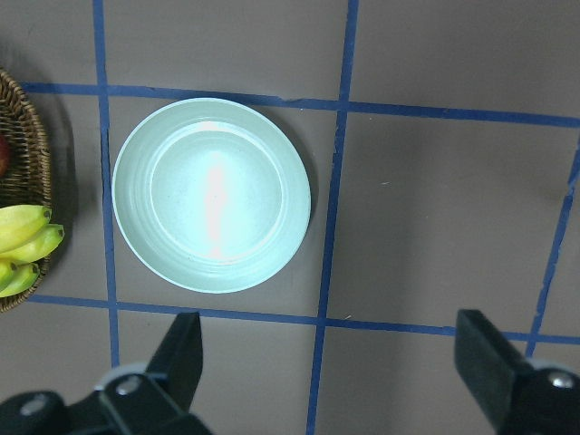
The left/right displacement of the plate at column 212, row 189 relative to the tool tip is ten centimetres to the left.
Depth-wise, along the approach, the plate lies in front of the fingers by twenty-eight centimetres.
